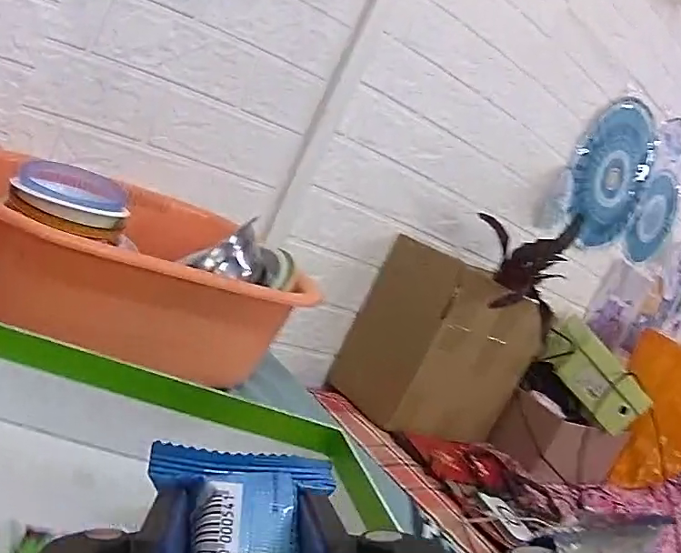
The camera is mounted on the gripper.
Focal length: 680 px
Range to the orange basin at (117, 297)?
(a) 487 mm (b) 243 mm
(a)
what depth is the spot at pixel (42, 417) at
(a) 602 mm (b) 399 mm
(b)
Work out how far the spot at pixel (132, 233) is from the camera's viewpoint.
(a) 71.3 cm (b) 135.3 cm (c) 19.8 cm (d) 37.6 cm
(a)
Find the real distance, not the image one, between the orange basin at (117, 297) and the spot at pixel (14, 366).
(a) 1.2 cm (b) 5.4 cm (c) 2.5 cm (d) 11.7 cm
(d)
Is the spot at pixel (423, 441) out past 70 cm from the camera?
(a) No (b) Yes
(b)
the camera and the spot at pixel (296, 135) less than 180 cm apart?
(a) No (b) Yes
(b)
